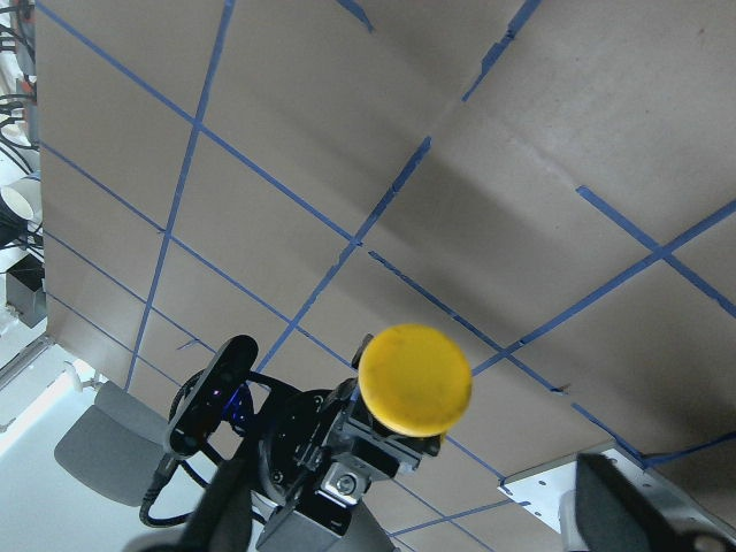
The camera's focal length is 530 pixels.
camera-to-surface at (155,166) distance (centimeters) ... 75
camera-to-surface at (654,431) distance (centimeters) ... 66
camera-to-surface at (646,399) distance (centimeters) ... 63
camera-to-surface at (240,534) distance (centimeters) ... 13
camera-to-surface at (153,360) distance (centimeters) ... 118
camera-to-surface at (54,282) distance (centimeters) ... 114
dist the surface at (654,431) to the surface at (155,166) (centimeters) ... 74
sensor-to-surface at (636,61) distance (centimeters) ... 41
